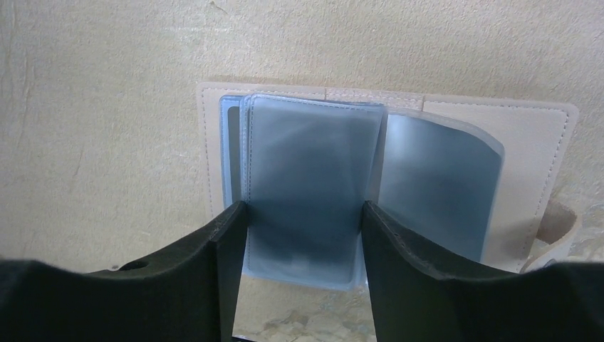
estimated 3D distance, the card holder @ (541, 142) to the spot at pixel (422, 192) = 6 centimeters
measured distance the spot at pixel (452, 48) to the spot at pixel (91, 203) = 20 centimeters
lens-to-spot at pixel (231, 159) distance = 15 centimeters
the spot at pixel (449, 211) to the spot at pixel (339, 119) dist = 7 centimeters
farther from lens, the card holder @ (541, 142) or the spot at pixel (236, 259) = The card holder @ (541, 142)
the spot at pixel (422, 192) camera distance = 15 centimeters
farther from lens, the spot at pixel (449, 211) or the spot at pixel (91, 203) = The spot at pixel (91, 203)
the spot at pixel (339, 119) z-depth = 13 centimeters
